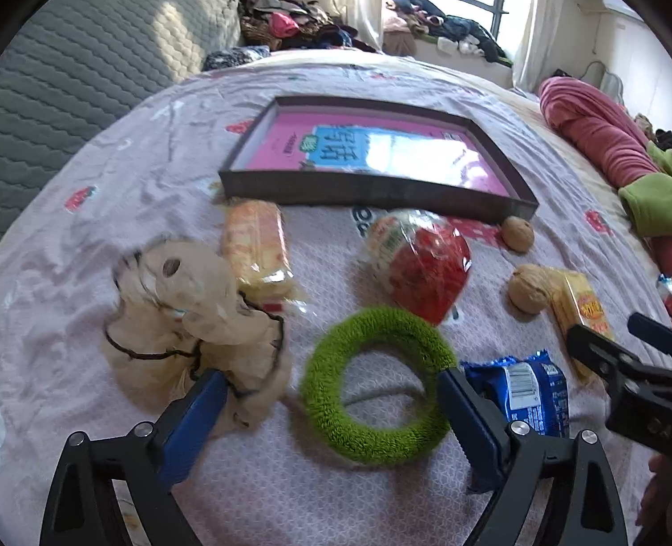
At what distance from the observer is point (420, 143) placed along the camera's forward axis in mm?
317

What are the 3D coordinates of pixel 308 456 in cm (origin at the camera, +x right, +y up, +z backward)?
(-1.2, -8.2, -10.3)

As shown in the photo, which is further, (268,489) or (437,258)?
(437,258)

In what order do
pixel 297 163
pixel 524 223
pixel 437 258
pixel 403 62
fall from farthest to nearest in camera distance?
pixel 403 62 > pixel 297 163 > pixel 524 223 > pixel 437 258

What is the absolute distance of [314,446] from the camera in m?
0.106

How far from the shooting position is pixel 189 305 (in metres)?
0.089

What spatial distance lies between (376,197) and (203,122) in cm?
32.5

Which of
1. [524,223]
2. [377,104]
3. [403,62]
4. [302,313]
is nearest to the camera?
[302,313]

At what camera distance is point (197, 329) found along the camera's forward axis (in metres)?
0.091

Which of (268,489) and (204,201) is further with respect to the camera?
(204,201)

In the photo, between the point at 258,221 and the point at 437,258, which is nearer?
the point at 437,258

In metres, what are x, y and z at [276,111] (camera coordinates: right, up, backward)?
(-0.086, 0.240, -0.347)

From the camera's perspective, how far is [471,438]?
0.070 m

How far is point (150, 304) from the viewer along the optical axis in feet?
0.314

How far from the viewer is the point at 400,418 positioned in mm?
115

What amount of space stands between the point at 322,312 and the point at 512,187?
26.3 cm

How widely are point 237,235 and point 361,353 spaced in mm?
101

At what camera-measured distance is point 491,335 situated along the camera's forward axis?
14.6 centimetres

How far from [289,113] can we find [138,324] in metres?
0.368

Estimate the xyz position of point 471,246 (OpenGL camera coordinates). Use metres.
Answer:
(0.110, 0.023, -0.203)

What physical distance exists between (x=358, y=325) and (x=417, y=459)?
7.2 centimetres

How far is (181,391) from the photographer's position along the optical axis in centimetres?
10.6

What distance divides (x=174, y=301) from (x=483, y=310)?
0.173m
